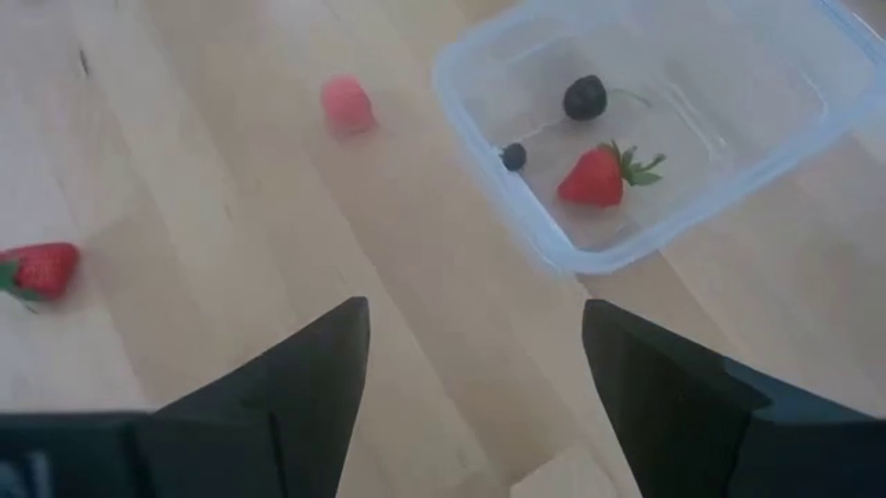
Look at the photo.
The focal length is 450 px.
Prompt: Which of the two, the dark berry at (586, 101) or the red strawberry at (38, 264), is closer to the fingers of the gripper?
Response: The dark berry.

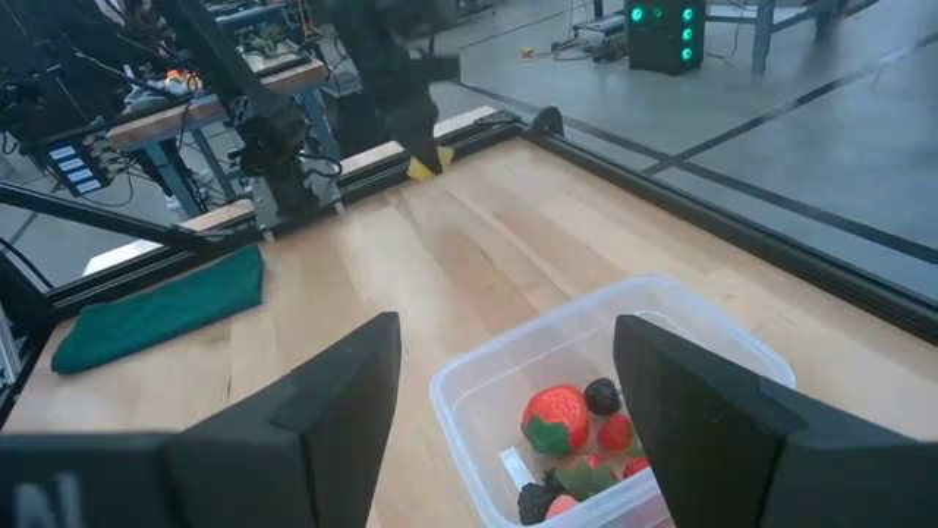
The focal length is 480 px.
Prompt: Which of the two, the red strawberry at (554, 420) or the dark berry at (601, 393), is closer to the fingers of the gripper?
Response: The red strawberry.

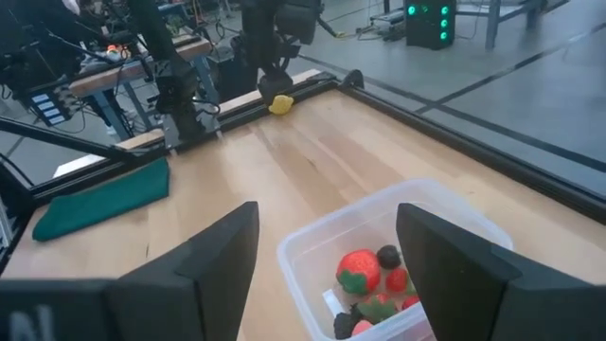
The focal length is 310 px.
Prompt: Which of the two, the red strawberry at (358, 270) or the dark berry at (388, 255), is closer to the fingers of the gripper?
Response: The red strawberry.

